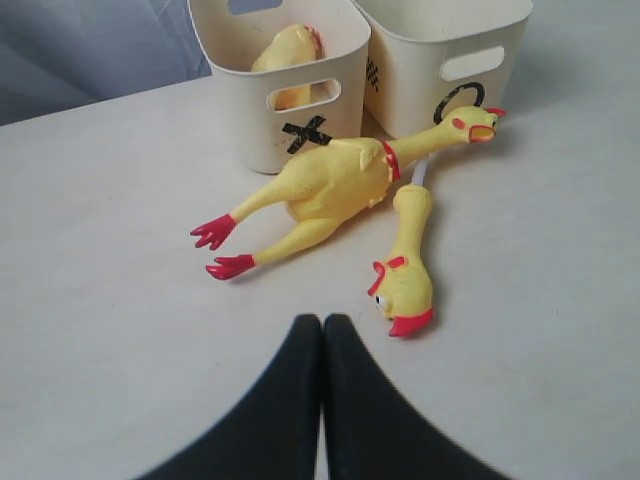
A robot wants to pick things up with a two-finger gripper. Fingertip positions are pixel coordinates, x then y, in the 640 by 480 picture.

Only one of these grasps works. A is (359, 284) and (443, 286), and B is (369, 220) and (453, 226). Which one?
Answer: A

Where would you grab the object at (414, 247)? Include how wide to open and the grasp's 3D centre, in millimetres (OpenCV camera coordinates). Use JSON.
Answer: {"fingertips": [[357, 270], [448, 286]], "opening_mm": 88, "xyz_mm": [80, 59, 475]}

